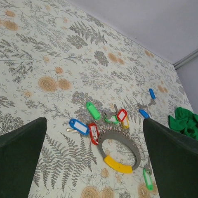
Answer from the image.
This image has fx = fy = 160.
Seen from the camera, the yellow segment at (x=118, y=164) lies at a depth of 35.1 centimetres.
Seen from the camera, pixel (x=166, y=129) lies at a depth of 11.4 centimetres.
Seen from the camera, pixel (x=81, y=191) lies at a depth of 27.9 centimetres.
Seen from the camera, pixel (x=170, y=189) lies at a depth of 9.6 centimetres.
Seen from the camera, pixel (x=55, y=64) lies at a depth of 38.3 centimetres.
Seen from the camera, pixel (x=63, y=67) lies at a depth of 39.4 centimetres.
